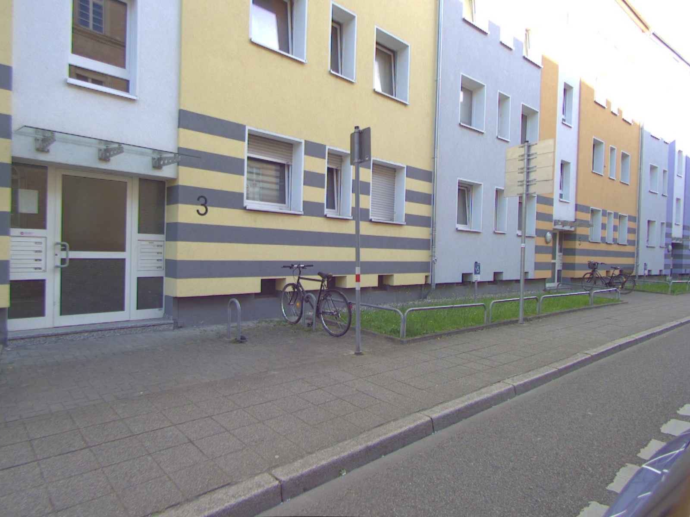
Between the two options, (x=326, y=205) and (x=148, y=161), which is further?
(x=326, y=205)

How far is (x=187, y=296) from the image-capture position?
6.61 meters

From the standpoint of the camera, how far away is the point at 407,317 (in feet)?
25.1

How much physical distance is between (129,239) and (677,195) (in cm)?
2913

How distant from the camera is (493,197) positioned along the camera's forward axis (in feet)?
42.8

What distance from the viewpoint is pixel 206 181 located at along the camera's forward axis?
6.63 metres

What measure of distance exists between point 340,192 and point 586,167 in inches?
507

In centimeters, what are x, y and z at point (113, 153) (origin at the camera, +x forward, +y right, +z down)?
(537, -303, -133)

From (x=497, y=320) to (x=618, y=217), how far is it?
15.1 m

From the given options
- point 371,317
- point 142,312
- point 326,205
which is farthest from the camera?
point 326,205

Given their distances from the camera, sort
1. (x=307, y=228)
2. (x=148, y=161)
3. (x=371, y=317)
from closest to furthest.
(x=148, y=161), (x=371, y=317), (x=307, y=228)

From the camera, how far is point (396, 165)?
10.4 m

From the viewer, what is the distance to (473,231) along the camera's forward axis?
40.8 feet

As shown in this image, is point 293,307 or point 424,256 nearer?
point 293,307

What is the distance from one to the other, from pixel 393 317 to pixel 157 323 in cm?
384

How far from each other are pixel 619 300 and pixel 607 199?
7.81m

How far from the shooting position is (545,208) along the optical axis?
15.3 meters

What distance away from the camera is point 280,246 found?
7.76 m

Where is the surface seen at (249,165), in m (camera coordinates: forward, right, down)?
(7.76, -1.76, -1.65)

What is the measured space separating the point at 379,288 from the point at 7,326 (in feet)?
23.7

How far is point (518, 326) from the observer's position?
27.0 feet

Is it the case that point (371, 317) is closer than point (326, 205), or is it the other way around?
point (371, 317)

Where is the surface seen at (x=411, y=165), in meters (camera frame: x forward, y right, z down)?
(10.43, 1.58, -2.16)
